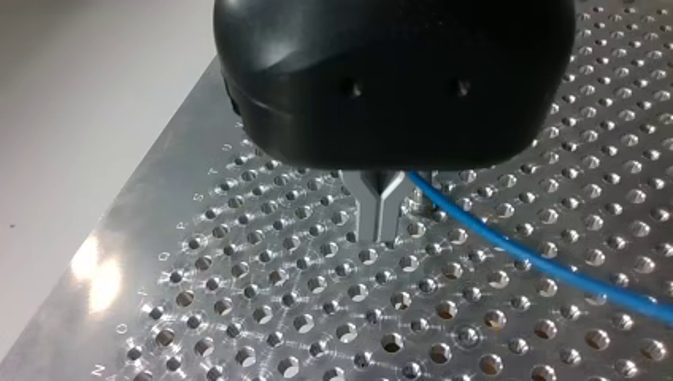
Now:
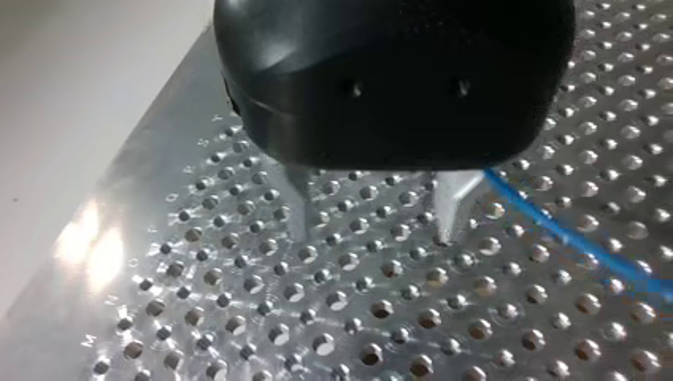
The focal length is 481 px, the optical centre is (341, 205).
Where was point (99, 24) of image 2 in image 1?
[110, 50]
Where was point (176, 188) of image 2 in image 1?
[186, 216]
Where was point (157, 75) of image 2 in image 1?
[168, 101]
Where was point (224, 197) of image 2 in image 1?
[234, 226]
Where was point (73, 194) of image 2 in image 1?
[83, 221]
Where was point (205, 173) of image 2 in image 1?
[215, 202]
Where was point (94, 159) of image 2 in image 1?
[104, 186]
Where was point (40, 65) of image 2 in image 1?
[52, 91]
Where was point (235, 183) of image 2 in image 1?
[244, 212]
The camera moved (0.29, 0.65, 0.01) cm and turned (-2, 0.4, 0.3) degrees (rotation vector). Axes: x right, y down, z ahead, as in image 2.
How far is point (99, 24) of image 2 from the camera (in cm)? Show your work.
In image 1: (110, 50)
Lens distortion: small
With the camera's turn undone = (110, 50) rotated by (2, -0.4, -0.3) degrees = (102, 32)
Parallax in y = 32 - 24 = 8 px, too small to triangulate
Depth by eye ≈ 40.0 cm
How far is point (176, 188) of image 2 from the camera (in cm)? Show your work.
In image 1: (186, 216)
Lens distortion: small
With the camera's turn undone = (186, 216) rotated by (2, -0.4, -0.3) degrees = (182, 200)
Parallax in y = 200 - 188 = 12 px
Pixels from centre = 200 - 205 = -5 px
Depth = (focal length * move down - pixels from centre * move ahead) / parallax = (481 * 0.65 - (-5) * 0.01) / 12 = (312.65 - (-0.05)) / 12 = 312.7 / 12 = 26.1 cm
